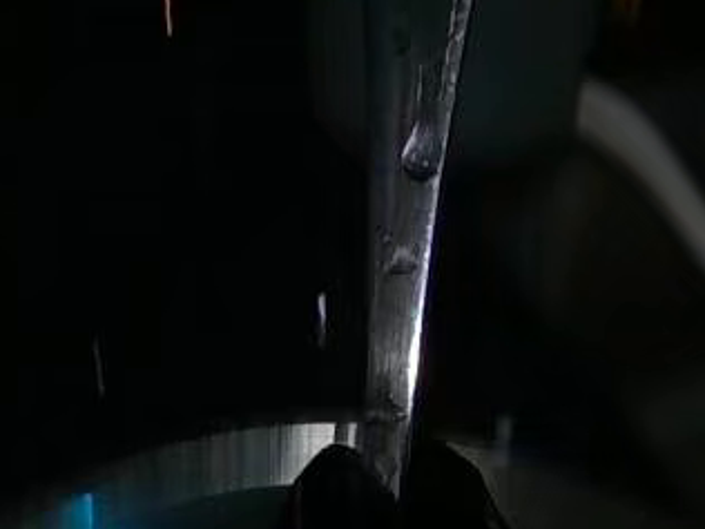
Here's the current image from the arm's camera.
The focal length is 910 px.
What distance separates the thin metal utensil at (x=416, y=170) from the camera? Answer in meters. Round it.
~0.09 meters
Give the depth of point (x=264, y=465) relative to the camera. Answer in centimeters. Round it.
~16 centimeters
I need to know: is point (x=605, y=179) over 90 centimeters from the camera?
no
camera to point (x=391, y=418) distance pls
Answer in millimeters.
~100 millimeters
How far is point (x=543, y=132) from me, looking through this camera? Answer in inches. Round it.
~15 inches
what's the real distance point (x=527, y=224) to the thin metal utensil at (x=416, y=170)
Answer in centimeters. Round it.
~30 centimeters
